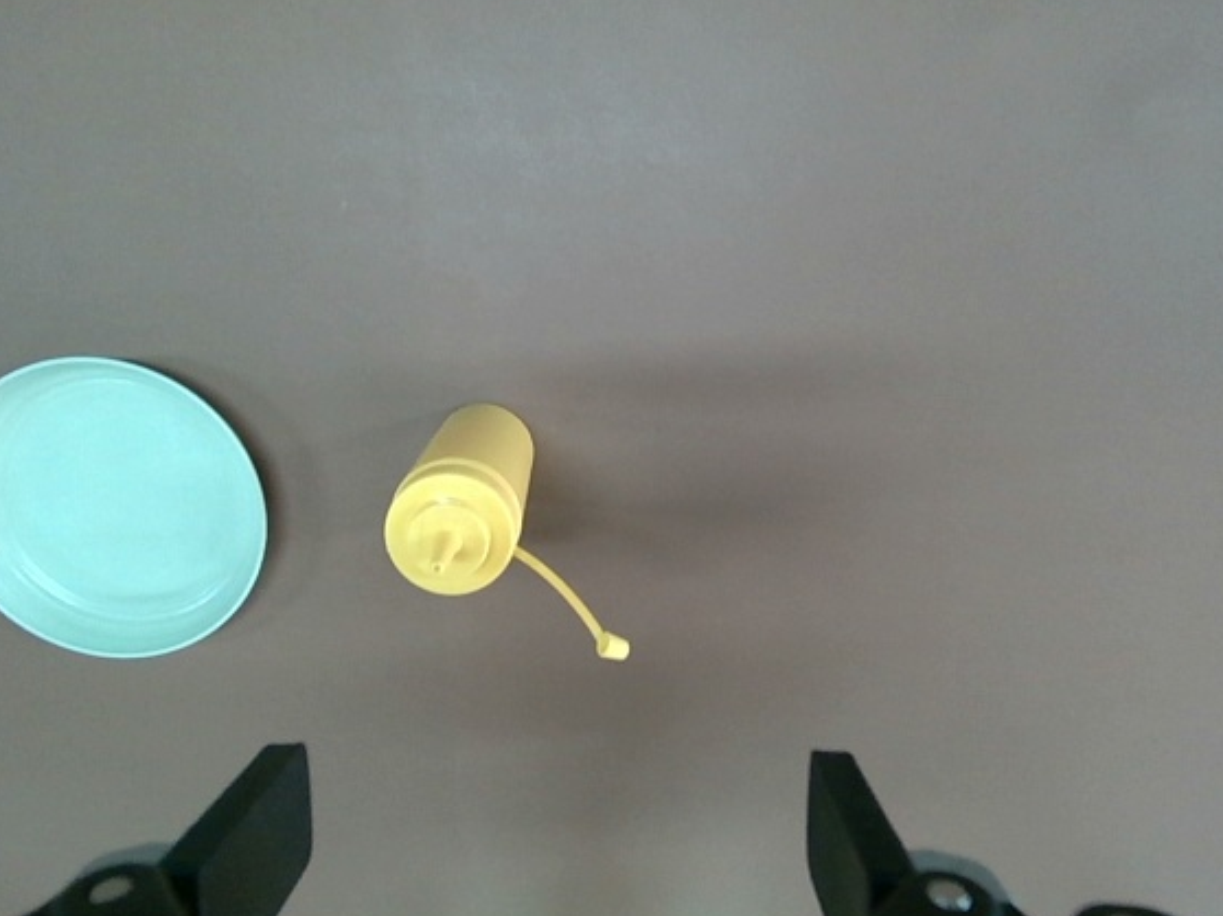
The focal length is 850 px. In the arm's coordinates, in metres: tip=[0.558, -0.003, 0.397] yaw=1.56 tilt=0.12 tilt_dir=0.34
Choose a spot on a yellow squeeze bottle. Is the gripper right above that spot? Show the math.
Yellow squeeze bottle: pixel (454, 516)
Going straight down, the gripper lands at: (575, 413)
Error right in the image ≈ -0.055 m
Error up in the image ≈ -0.018 m
Image right, in the arm's axes = (cos(yaw), sin(yaw)) = (cos(1.56), sin(1.56)) = (0.011, 1.000)
Image up, in the arm's axes = (-sin(yaw), cos(yaw)) = (-1.000, 0.011)
Move = error right × image right + error up × image up = -0.055 × (0.011, 1.000) + (-0.018) × (-1.000, 0.011) = (0.017, -0.055) m
Target = tip + move = (0.558, -0.003) + (0.017, -0.055) = (0.575, -0.058) m
Distance to move = √(0.017² + (-0.055)²) = 0.058 m
Lined up (within 0.02 m)? 0.058 ≥ 0.02, so no
